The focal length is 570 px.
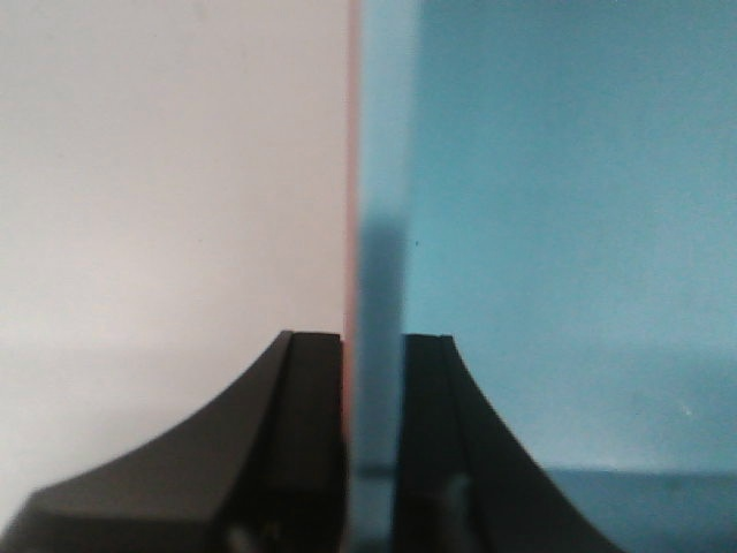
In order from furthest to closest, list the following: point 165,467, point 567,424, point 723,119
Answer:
point 567,424
point 723,119
point 165,467

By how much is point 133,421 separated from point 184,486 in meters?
0.199

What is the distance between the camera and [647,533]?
0.224m

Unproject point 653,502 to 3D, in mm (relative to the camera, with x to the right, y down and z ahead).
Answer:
(119, 101, 229)

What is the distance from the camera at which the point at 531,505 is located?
0.068 metres

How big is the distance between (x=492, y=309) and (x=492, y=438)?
13.9 centimetres

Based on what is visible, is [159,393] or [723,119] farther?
[159,393]

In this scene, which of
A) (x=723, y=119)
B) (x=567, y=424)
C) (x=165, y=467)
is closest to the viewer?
(x=165, y=467)

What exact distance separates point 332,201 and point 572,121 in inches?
3.66

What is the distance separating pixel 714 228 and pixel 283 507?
7.48 inches

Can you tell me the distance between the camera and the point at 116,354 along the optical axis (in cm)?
23.7

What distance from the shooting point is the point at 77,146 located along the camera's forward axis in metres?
0.220

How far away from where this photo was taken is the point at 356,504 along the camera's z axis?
6.9cm

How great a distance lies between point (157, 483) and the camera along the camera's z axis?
2.51 inches

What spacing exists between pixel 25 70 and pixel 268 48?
91 mm

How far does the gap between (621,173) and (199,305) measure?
16.8cm

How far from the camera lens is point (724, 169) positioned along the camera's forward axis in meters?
0.195

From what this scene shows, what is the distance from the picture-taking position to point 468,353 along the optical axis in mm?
219

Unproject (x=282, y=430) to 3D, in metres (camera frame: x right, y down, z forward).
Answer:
(-0.011, 0.026, 0.083)

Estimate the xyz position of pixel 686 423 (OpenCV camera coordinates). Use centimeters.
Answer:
(13.1, 6.8, 22.7)

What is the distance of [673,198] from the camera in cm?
20.0

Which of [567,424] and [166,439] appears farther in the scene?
[567,424]

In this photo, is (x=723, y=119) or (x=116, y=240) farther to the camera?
(x=116, y=240)
